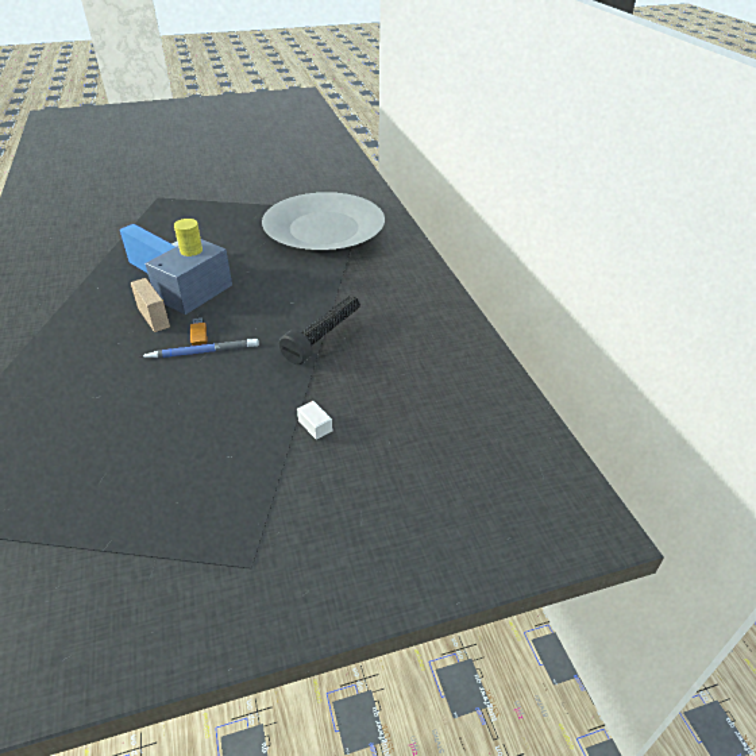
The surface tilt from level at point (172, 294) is 90°.
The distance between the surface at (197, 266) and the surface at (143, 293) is 7.2 centimetres.
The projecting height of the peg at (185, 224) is 3.7 centimetres.
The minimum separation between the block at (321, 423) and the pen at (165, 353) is 13.1 centimetres.
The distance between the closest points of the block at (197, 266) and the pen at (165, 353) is 7.5 centimetres.
